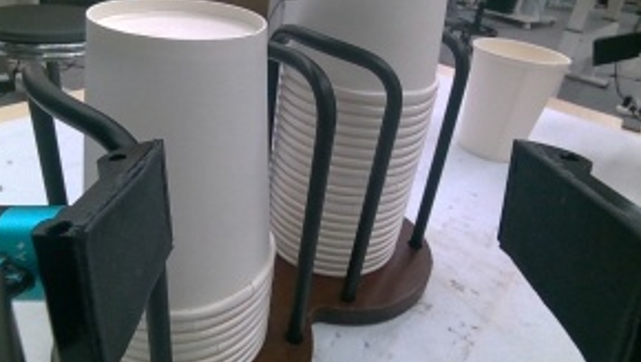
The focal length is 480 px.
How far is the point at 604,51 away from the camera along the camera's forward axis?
0.415m

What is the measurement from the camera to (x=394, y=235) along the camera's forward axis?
0.855 feet

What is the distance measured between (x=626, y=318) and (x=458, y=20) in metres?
3.867

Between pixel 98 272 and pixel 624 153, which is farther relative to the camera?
pixel 624 153

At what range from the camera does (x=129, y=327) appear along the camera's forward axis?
76mm

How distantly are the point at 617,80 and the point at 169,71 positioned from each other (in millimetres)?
3484

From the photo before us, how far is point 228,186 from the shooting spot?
0.478 ft

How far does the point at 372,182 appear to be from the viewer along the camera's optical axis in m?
0.205

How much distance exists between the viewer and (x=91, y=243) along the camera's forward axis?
6.3 cm

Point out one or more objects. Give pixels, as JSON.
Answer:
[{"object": "black wire holder", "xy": [323, 175]}]

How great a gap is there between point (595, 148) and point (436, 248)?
27.4cm

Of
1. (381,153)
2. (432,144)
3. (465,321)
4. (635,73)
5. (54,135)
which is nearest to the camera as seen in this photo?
(54,135)

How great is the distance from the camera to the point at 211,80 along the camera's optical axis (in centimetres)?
12.8

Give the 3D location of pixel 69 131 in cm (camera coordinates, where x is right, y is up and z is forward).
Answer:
(-19.9, 3.9, 36.6)

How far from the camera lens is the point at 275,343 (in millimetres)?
206

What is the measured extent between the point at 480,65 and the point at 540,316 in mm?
216

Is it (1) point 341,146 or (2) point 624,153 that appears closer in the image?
(1) point 341,146

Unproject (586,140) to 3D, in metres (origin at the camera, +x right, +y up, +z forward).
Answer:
(0.270, 0.042, 0.500)
